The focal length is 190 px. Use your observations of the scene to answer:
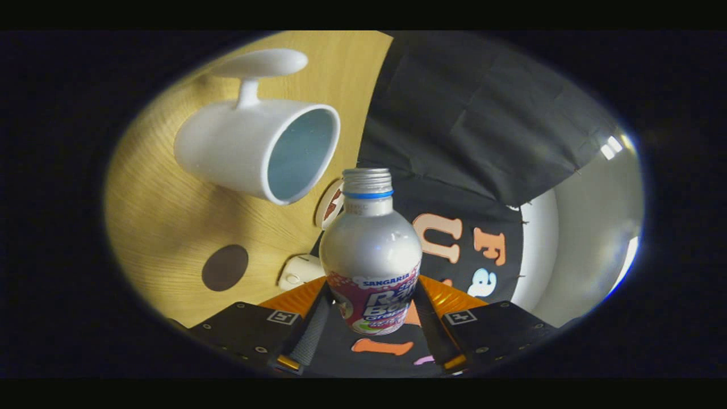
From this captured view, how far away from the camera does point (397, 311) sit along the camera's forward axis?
0.375 ft

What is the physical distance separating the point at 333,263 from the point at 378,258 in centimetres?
2.6

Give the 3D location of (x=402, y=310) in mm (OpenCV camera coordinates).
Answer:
(24, 83, 118)

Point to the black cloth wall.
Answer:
(477,125)

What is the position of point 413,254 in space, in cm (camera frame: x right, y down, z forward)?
(2.5, 2.8, 10.0)

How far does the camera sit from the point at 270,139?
0.212ft

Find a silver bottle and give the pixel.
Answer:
[370, 250]

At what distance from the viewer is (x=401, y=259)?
0.094 m

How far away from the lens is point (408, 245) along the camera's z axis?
0.323 ft

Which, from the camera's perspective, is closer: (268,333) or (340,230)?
(268,333)

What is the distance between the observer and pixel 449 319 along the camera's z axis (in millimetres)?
70

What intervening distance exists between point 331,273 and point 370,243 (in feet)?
0.111

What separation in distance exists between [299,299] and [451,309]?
0.300 ft

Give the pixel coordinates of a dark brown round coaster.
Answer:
(225, 267)

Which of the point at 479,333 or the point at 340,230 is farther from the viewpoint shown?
the point at 340,230

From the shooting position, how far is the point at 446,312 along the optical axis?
0.267 ft

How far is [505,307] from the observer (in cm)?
6.8

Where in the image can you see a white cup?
(255, 147)

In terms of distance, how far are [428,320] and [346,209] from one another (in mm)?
91

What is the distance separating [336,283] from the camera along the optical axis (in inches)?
4.07

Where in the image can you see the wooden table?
(164, 221)
